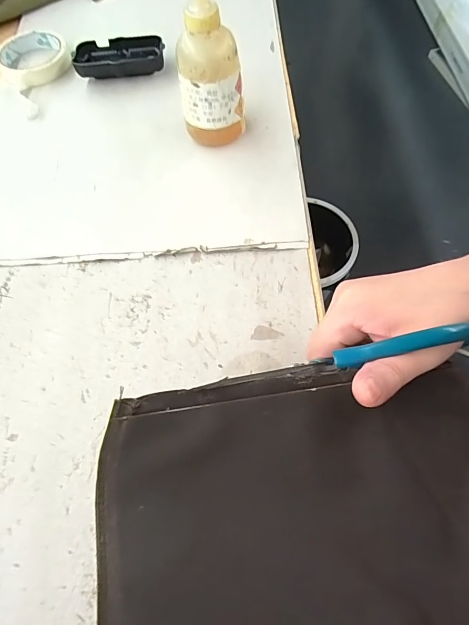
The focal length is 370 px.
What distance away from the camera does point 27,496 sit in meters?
0.270

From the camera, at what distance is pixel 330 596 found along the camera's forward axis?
144 mm

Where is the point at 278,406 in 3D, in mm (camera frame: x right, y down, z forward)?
(23, 49, 195)

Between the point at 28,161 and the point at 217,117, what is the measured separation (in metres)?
0.218

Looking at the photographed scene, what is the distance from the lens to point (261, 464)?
179 mm

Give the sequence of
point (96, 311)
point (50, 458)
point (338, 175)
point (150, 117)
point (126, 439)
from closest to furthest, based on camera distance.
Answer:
point (126, 439), point (50, 458), point (96, 311), point (150, 117), point (338, 175)

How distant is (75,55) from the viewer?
0.468 m

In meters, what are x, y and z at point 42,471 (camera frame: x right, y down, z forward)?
(-0.141, 0.117, 0.276)

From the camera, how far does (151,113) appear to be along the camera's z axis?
43.8 centimetres

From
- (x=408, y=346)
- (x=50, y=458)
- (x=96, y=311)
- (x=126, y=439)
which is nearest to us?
(x=126, y=439)

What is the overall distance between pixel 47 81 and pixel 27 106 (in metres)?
0.058

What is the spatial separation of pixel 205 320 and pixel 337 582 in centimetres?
21.1

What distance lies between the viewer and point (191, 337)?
1.038 feet

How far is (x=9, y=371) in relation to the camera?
312mm

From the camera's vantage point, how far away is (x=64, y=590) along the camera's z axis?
0.244 m

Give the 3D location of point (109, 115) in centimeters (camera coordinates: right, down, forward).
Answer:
(-14.8, -23.2, 44.1)

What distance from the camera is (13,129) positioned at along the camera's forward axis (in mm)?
440

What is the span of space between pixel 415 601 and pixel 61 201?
41.2 cm

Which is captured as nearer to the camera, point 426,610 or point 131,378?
point 426,610

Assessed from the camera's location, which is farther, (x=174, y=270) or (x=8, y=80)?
(x=8, y=80)

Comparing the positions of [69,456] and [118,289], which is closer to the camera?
[69,456]

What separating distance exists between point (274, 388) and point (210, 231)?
8.02 inches

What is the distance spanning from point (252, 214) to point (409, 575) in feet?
0.977
